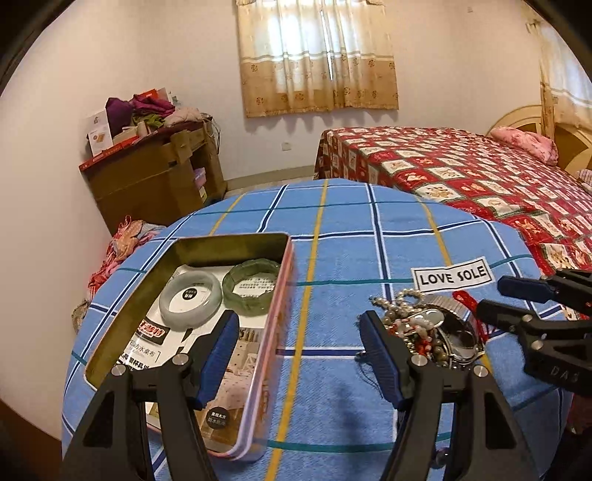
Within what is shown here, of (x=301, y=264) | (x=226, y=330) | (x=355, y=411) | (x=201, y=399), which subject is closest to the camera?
(x=201, y=399)

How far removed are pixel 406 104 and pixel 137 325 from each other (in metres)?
2.643

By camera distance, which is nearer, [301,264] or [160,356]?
[160,356]

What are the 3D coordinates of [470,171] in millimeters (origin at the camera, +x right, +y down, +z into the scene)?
(470, -229, 461)

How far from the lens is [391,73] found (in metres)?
1.561

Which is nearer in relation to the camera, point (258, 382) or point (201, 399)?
point (201, 399)

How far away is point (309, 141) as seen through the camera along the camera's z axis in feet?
6.749

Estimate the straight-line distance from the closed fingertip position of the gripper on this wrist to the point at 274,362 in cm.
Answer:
4.4

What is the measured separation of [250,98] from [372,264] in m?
2.073

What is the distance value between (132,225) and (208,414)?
1.216 metres

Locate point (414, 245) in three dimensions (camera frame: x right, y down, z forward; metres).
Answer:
(0.138, -0.011, 0.247)

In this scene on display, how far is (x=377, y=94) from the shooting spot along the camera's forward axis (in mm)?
1715

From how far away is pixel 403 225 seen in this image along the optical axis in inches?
10.91

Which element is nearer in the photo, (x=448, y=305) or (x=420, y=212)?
(x=448, y=305)

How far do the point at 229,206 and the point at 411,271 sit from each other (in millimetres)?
314

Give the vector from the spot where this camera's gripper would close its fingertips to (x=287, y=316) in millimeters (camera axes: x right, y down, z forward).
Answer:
(-9, 17, 57)

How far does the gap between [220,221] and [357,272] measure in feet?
0.762

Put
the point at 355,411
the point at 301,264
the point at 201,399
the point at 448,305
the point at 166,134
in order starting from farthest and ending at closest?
the point at 166,134 > the point at 301,264 > the point at 448,305 > the point at 355,411 > the point at 201,399

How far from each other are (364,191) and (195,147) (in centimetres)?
151.1

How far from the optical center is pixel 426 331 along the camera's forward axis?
0.474ft

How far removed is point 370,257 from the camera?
246 millimetres

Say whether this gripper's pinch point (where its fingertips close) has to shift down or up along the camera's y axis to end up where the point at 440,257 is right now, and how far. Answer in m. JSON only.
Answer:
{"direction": "up", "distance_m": 0.032}

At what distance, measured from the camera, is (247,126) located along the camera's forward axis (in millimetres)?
1880

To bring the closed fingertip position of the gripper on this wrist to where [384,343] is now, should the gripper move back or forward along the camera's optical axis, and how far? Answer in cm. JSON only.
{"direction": "back", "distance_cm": 4.5}

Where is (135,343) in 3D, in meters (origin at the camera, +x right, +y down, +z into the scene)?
(-0.161, 0.087, 0.169)

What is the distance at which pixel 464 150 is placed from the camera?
2.403 ft

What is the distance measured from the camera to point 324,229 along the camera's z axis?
0.297m
